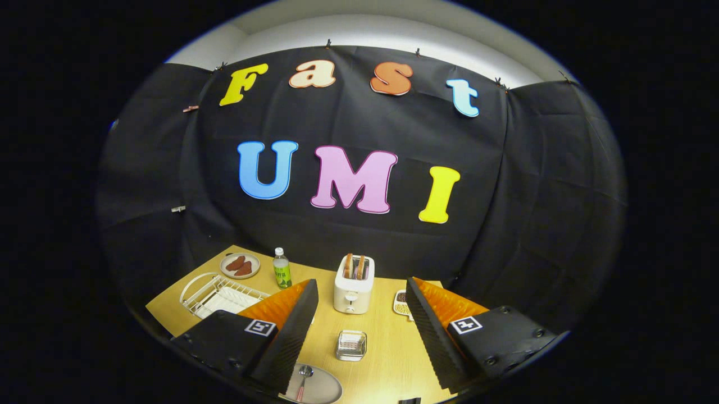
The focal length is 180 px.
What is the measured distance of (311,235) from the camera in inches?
32.94

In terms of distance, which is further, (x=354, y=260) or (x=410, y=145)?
(x=410, y=145)

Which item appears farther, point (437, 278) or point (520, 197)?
point (437, 278)

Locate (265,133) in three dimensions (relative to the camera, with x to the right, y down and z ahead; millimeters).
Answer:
(-452, -402, 692)

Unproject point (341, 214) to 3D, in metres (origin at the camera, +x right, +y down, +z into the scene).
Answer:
(-0.100, 0.024, 0.809)

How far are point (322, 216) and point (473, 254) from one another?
85.5 centimetres

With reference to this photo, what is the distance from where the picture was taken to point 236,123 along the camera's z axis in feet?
2.175

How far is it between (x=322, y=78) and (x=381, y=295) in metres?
1.118

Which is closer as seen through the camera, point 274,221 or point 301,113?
point 301,113

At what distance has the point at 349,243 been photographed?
85.0 cm

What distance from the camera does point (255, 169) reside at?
73.9cm

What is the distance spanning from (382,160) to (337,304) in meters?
0.653

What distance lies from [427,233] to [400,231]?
0.141 metres

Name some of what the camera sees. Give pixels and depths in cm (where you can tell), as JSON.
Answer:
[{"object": "wooden table", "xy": [387, 348]}, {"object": "green bottle", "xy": [282, 269], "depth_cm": 56.9}, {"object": "plate", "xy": [323, 388]}, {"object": "white toaster", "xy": [354, 286], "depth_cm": 50.8}, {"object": "spoon", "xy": [305, 373]}, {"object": "small clear glass dish", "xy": [351, 344]}]

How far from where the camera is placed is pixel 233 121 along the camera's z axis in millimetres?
658

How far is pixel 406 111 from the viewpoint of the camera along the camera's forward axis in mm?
682

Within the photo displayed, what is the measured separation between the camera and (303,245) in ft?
2.791

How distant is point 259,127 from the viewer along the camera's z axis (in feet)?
2.236
